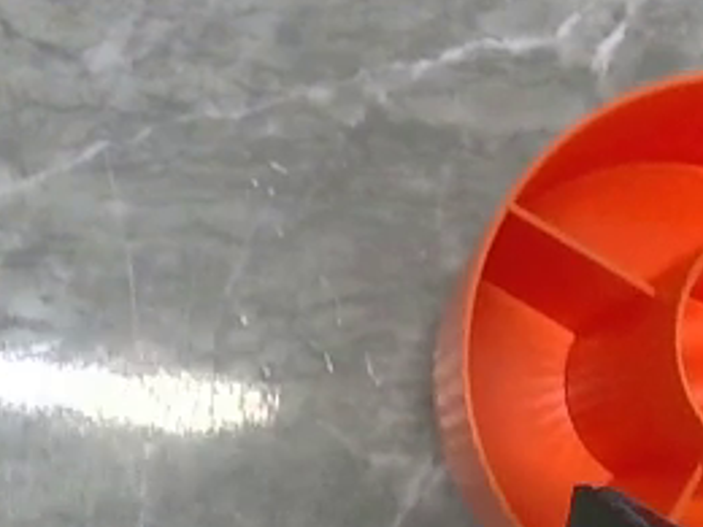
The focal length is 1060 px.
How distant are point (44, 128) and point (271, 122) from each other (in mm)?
74

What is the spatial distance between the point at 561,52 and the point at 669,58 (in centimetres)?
3.8

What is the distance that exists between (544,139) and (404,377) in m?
0.095

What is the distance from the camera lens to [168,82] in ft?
1.170

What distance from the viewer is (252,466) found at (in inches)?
13.26

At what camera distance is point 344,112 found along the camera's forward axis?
36.2 centimetres

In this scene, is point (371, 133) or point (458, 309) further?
point (371, 133)

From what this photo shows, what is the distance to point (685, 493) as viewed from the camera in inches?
10.00

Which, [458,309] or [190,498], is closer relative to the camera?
[458,309]

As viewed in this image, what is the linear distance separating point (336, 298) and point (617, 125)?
108mm

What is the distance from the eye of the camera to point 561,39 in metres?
0.376

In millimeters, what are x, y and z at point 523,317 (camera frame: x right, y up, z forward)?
(53, -17, 331)

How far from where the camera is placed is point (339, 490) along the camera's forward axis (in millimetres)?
339

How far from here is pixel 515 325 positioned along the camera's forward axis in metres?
0.330

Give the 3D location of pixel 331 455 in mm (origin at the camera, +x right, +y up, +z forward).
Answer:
(-7, -63, 340)

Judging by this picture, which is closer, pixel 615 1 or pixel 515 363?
pixel 515 363

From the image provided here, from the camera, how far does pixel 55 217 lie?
34.4 centimetres

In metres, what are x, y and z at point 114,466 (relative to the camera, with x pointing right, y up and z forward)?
(-0.076, -0.065, 0.331)

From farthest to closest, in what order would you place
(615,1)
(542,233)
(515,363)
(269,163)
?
1. (615,1)
2. (269,163)
3. (515,363)
4. (542,233)

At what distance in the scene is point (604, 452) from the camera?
31.2 cm

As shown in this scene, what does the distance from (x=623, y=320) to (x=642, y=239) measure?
57 mm

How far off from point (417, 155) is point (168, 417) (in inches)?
4.73

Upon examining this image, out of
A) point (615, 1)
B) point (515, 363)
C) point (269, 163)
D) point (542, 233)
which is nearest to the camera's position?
point (542, 233)
